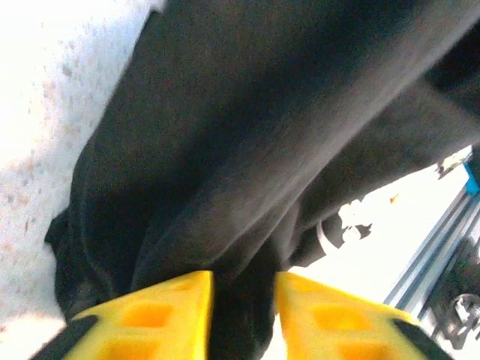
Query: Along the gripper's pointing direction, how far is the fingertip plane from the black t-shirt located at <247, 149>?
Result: 0.6 cm more.
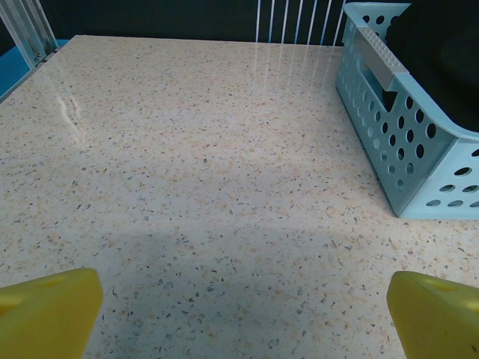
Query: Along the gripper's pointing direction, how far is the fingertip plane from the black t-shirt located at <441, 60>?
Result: 14.3 cm more.
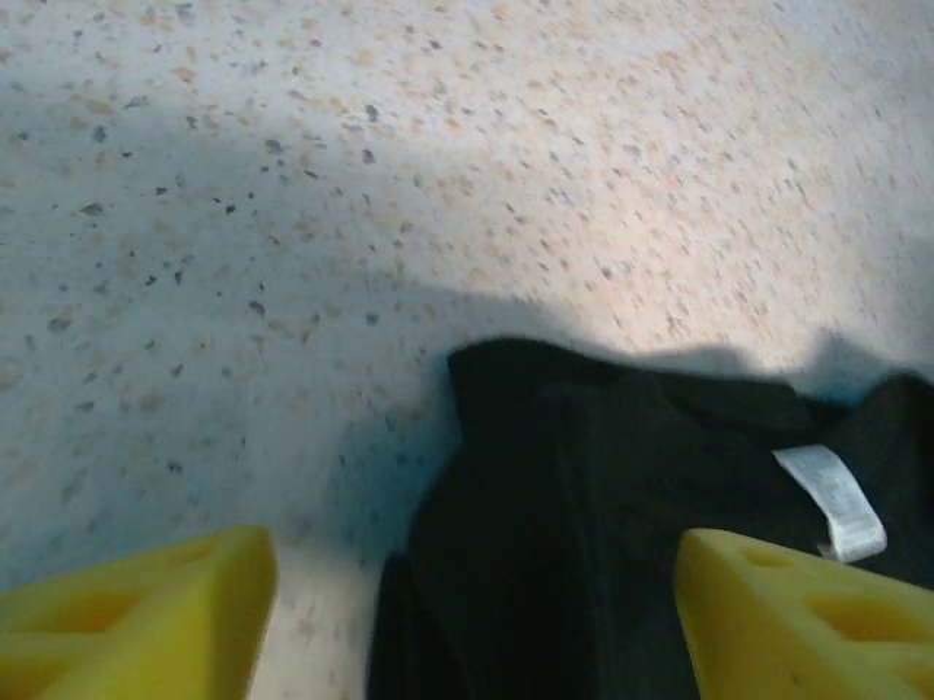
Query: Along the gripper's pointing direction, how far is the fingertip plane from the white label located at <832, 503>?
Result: 4.2 cm more.
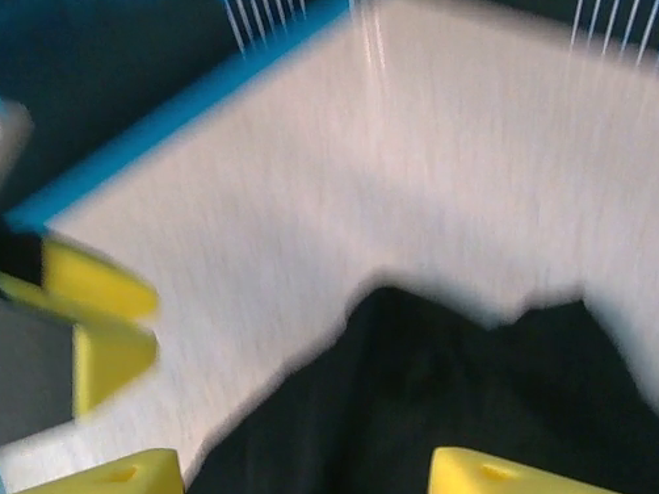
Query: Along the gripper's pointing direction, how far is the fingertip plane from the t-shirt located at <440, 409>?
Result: 15.0 cm more.
